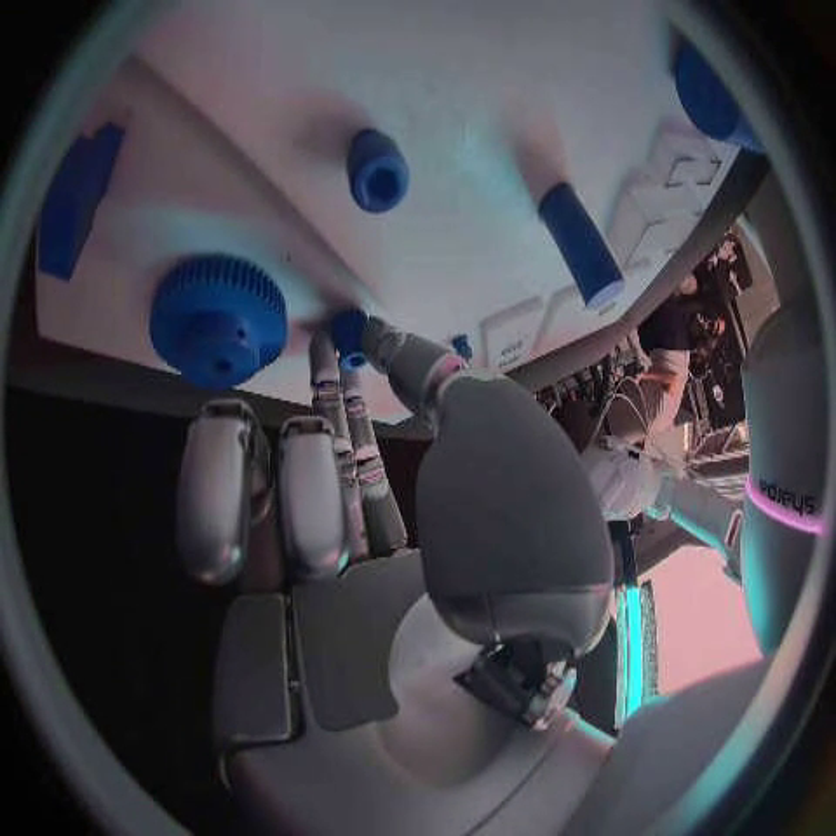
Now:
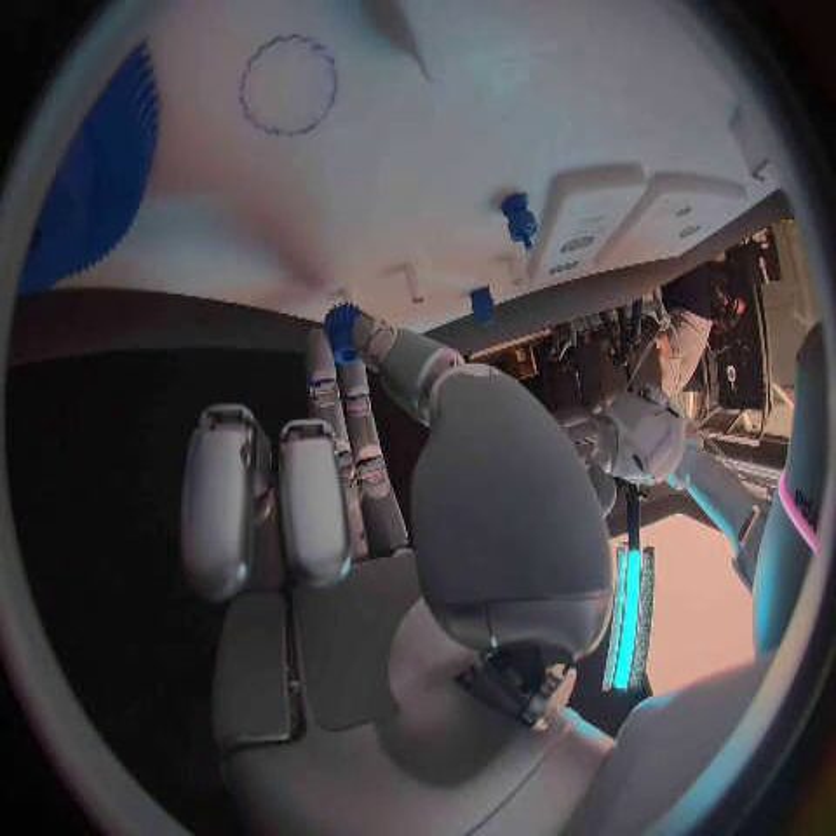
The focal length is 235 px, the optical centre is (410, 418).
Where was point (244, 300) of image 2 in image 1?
[296, 401]
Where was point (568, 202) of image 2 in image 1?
[492, 332]
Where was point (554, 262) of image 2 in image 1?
[500, 359]
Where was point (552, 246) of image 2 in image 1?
[494, 353]
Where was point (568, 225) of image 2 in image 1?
[499, 341]
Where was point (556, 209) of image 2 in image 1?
[486, 336]
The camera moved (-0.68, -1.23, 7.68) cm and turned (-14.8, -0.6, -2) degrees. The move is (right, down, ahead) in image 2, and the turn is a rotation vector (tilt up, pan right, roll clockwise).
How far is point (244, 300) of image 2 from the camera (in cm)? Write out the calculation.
In image 1: (296, 401)
Lens distortion: too large to triangulate
Depth by eye: about 9.8 cm
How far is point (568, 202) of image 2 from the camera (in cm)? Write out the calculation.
In image 1: (492, 332)
Lens distortion: too large to triangulate
Depth by eye: about 8.2 cm
